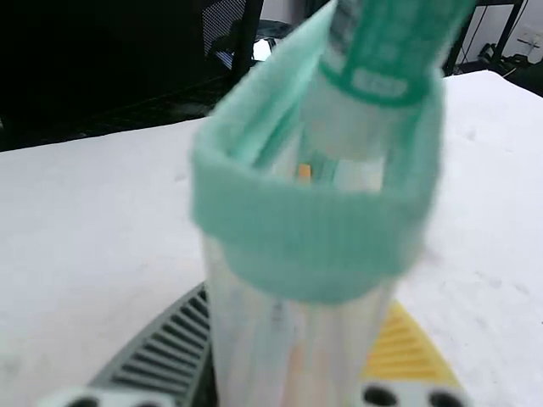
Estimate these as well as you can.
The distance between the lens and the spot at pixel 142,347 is 8.9 cm.
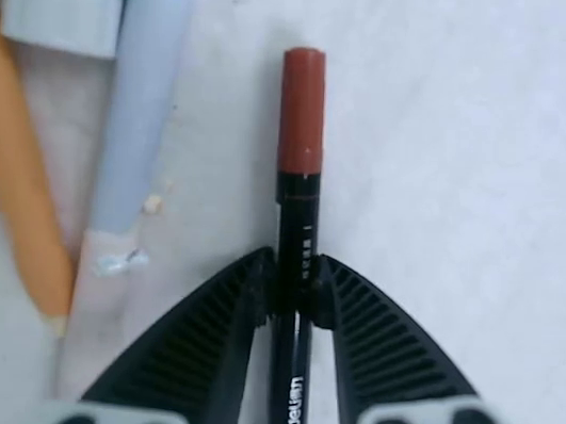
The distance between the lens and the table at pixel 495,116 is 11.3 cm.
